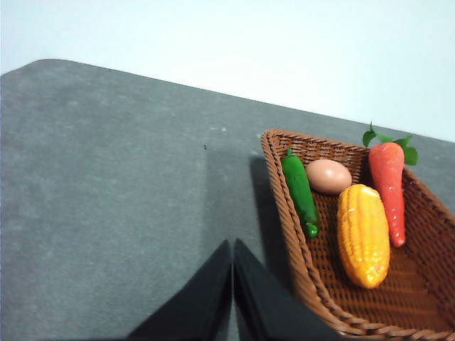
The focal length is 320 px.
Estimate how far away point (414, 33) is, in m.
0.69
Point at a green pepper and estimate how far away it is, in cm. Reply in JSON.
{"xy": [300, 192], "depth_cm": 35.8}
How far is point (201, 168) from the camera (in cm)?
43.2
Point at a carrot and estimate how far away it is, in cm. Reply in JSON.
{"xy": [390, 192], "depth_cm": 38.4}
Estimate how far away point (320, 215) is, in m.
0.38
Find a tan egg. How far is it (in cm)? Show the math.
Pixel: (328, 177)
Edges: (328, 159), (328, 193)
Span in pixels = 193 - 159 = 34 px
Real span ≈ 4.3 cm
Distance from the camera = focal length * real span / span in pixels = 320 * 4.3 / 34 = 40.5 cm
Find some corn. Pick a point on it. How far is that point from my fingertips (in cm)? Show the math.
Where the fingertips would meet: pixel (235, 248), depth ≈ 12.3 cm
Corn: pixel (362, 235), depth ≈ 28.8 cm
Ahead = object depth - fingertip depth = 28.8 - 12.3 = 16.5 cm
Right of the fingertips ≈ 11.5 cm
Down from the fingertips ≈ 2.8 cm
Distance = sqrt(ahead^2 + right^2 + down^2) = sqrt(16.5^2 + 11.5^2 + 2.8^2) = 20.3 cm
